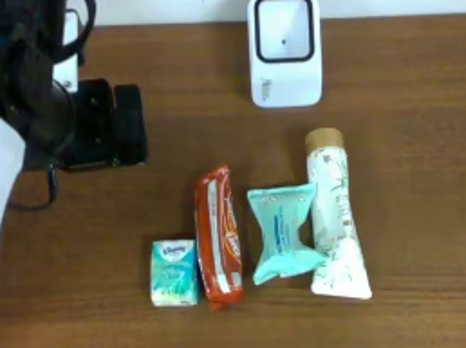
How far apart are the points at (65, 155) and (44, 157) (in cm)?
2.1
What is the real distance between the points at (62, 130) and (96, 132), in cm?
5.1
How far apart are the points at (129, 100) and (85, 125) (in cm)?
4.7
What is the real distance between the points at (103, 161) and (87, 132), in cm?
2.5
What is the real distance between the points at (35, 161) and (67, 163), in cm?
2.5
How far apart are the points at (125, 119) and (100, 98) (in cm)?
2.9
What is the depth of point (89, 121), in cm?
64.4
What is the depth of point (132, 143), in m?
0.66
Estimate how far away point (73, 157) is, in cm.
64.2
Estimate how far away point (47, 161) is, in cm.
63.5
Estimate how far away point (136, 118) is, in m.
0.66
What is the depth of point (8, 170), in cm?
48.4
